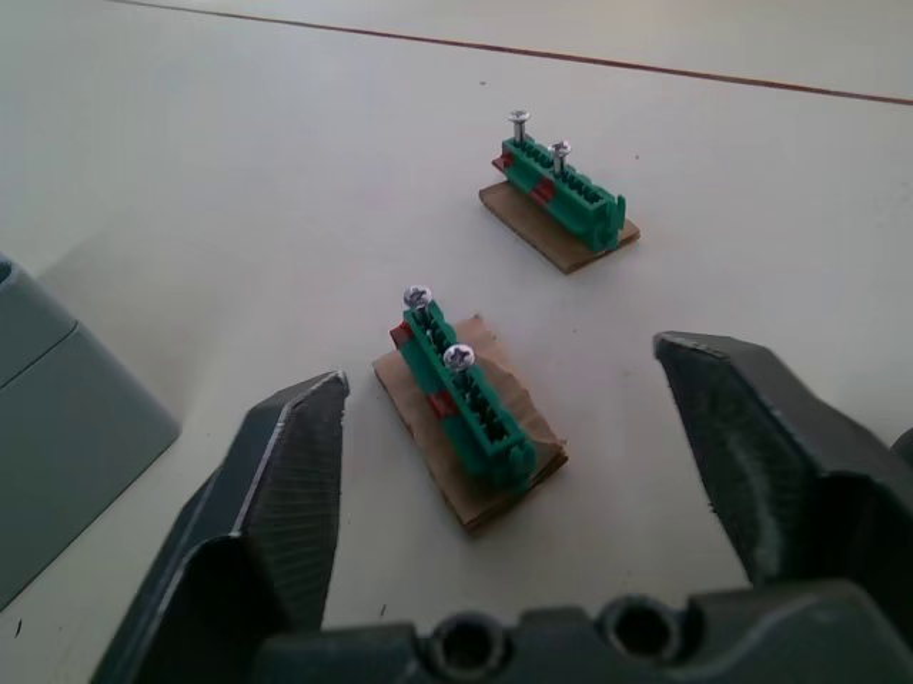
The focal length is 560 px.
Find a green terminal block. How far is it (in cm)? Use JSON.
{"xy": [495, 449], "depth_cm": 10.0}
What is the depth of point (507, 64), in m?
0.228
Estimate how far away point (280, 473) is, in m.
0.071
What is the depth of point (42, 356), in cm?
10.3
